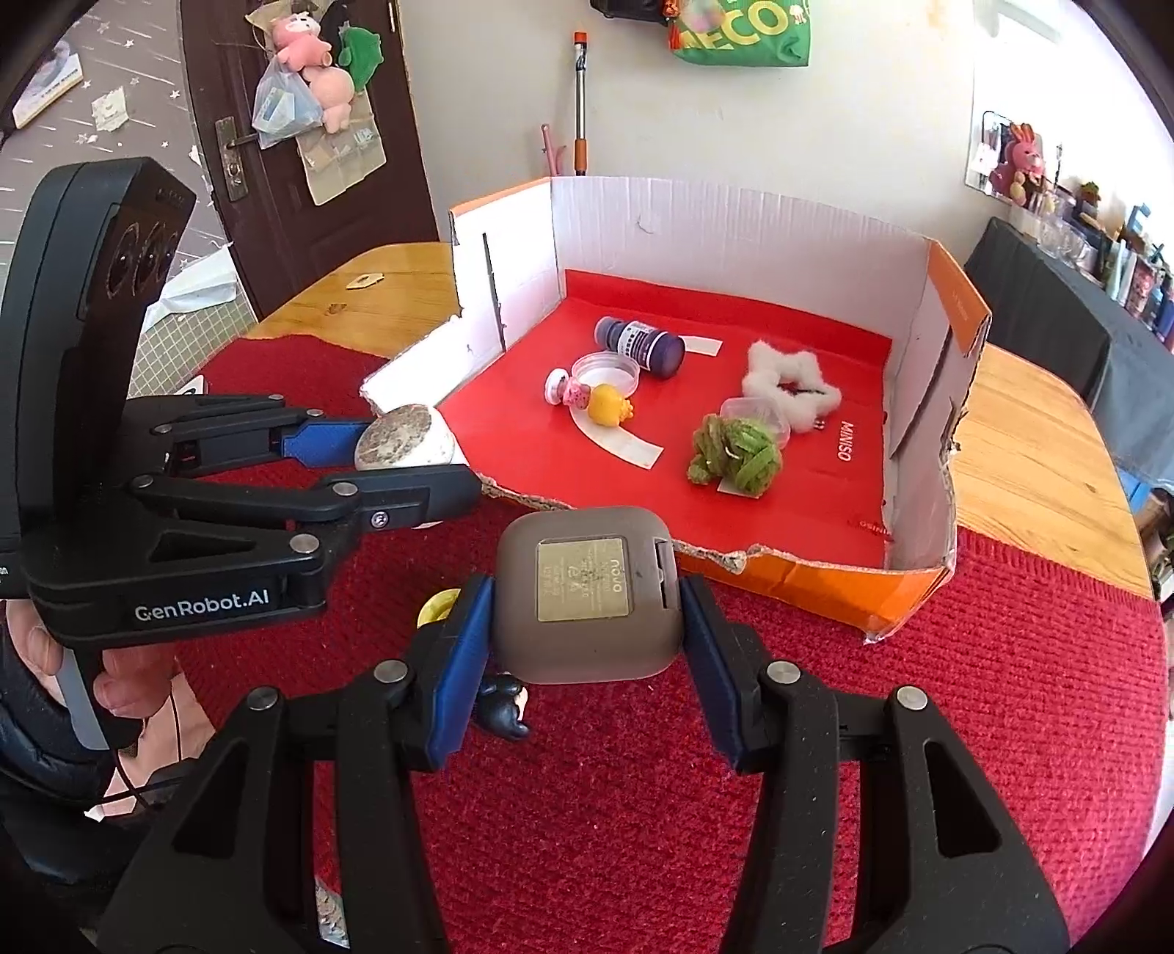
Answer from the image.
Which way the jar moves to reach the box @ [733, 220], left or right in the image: right.
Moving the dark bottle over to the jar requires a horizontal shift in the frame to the left.
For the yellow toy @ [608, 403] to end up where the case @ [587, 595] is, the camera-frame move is 1cm left, 7cm down and 13cm back.
